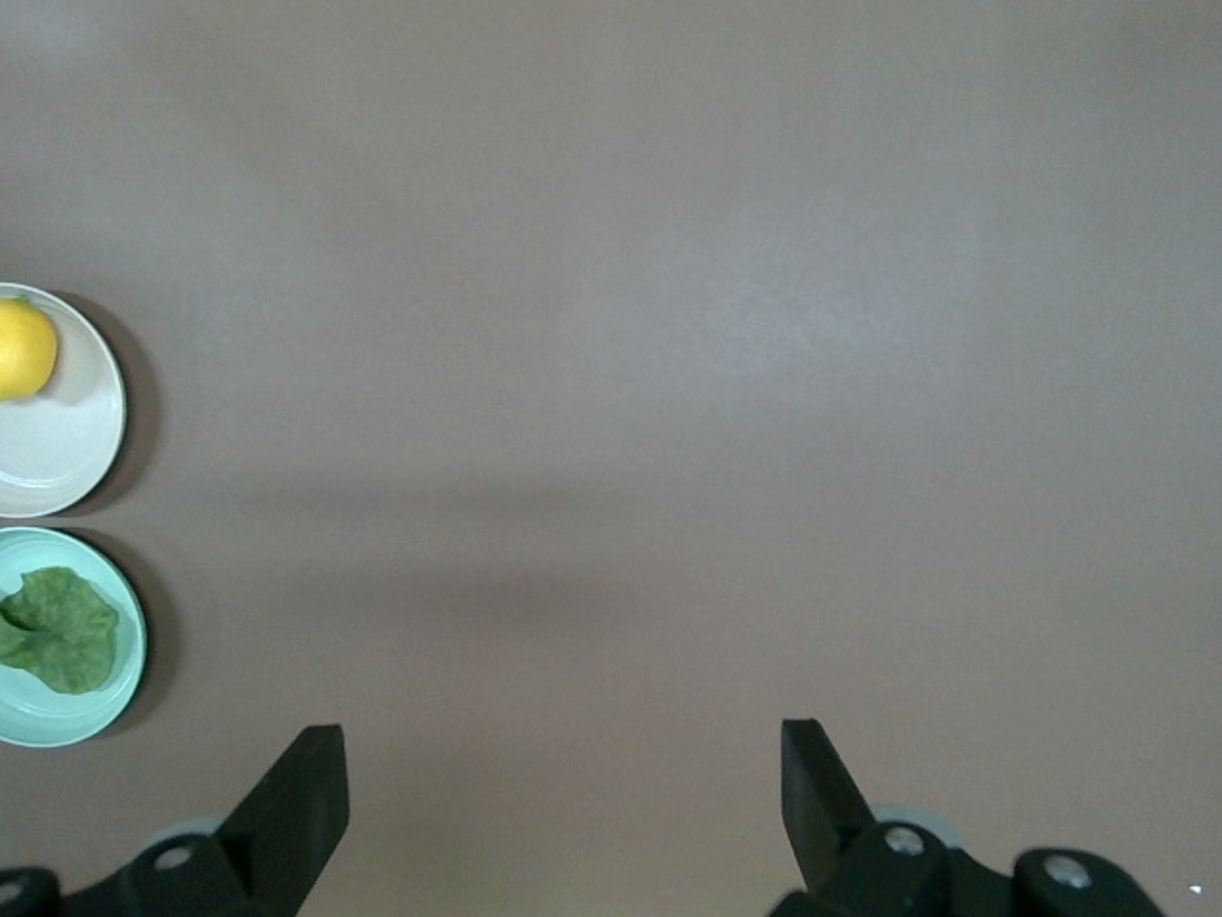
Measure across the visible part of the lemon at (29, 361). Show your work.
Real span ≈ 7.5 cm
Edge pixels: (29, 304), (29, 396)
Span in the image = 396 - 304 = 92 px
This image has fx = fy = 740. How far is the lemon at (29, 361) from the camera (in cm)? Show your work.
Depth = focal length * real span / span in the image = 740 * 7.5 / 92 = 60.3 cm
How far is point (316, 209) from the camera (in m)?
0.610
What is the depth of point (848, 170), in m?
0.582
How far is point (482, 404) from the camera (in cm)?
61.8
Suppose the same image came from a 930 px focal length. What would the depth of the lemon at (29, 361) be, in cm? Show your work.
Depth = focal length * real span / span in the image = 930 * 7.5 / 92 = 75.8 cm
